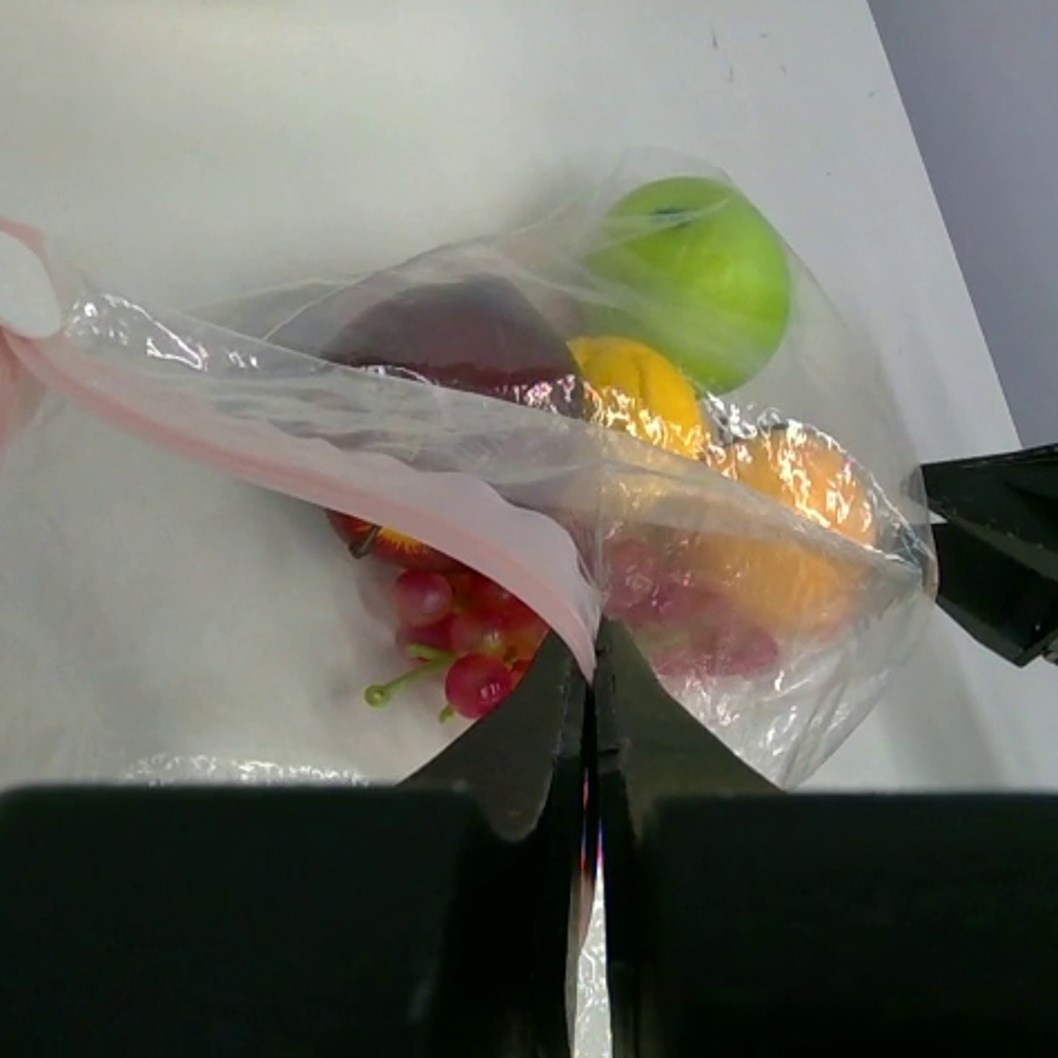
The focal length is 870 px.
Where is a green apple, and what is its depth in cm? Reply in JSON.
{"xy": [687, 261], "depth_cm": 31.6}
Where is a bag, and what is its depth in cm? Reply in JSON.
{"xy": [613, 410], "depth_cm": 28.2}
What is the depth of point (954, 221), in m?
0.695
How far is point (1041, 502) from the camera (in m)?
0.334
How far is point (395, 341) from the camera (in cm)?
24.4
